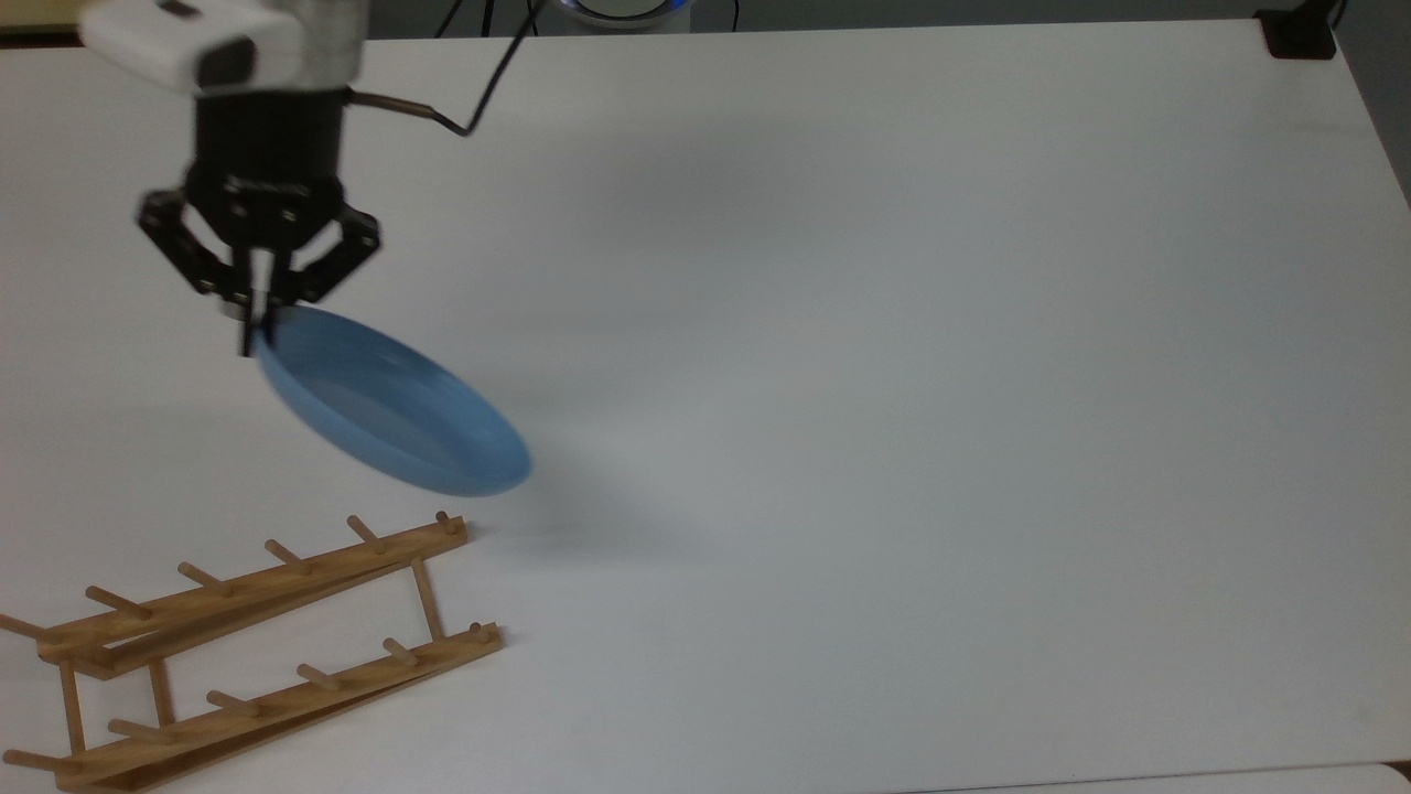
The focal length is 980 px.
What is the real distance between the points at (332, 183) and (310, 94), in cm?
5.5
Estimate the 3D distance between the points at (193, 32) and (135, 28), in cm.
2.4
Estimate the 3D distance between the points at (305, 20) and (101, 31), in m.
0.086
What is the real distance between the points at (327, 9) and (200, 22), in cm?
6.0
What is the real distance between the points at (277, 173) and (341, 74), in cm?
6.2
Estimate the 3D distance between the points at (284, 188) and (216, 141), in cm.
4.7
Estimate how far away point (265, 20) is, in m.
0.456
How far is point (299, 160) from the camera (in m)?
0.516
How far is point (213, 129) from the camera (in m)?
0.500
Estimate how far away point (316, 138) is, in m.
0.517
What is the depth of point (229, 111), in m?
0.493
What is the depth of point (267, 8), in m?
0.455
